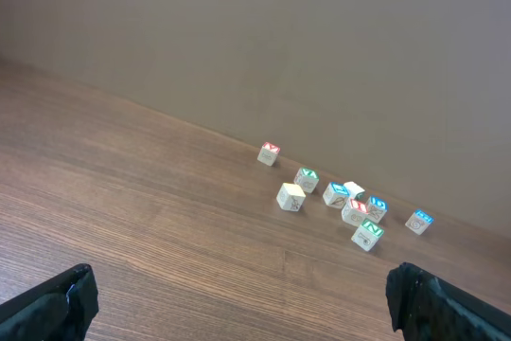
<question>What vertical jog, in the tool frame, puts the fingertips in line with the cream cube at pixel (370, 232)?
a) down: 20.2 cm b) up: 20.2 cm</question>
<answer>a)</answer>
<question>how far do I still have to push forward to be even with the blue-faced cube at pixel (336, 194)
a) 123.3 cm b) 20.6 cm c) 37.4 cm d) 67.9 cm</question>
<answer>c)</answer>
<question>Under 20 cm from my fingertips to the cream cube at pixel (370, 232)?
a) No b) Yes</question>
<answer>a)</answer>
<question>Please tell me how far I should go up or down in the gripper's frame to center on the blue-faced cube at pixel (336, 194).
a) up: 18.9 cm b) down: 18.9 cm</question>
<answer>b)</answer>
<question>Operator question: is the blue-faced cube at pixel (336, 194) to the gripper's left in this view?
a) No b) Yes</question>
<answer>a)</answer>
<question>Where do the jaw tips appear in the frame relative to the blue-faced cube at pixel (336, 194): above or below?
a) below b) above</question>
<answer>a)</answer>
